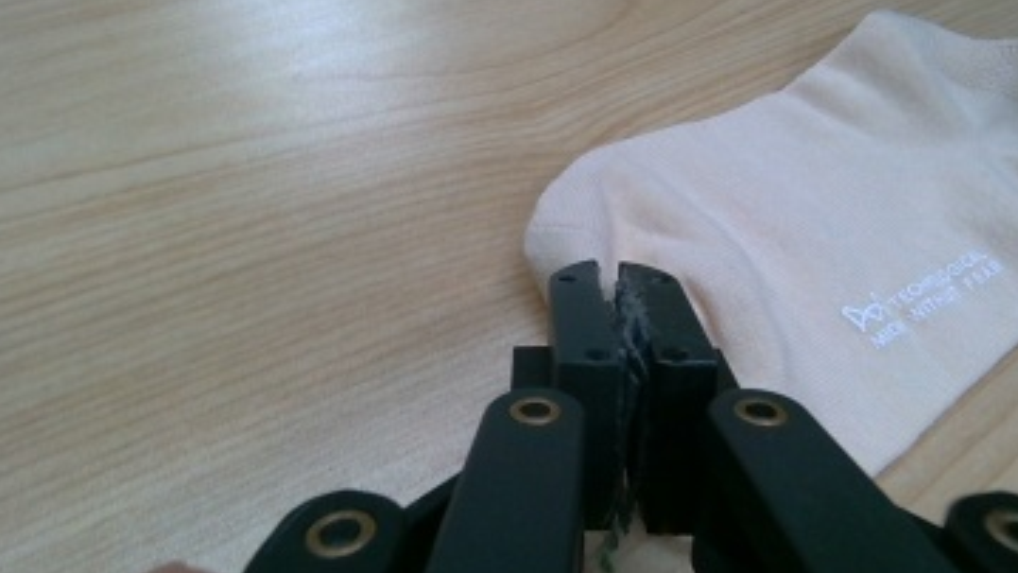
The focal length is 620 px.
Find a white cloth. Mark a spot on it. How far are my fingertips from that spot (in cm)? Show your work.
Where the fingertips would meet: at (600, 347), depth ≈ 11.4 cm
White cloth: at (880, 219), depth ≈ 14.0 cm
Ahead = object depth − fingertip depth = 14.0 − 11.4 = 2.6 cm
Right of the fingertips ≈ 6.7 cm
Down from the fingertips ≈ -2.7 cm
Total distance = √(ahead² + right² + down²) = √(2.6² + 6.7² + (-2.7)²) = 7.7 cm
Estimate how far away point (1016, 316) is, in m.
0.14
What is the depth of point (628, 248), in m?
0.11
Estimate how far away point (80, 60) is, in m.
0.14
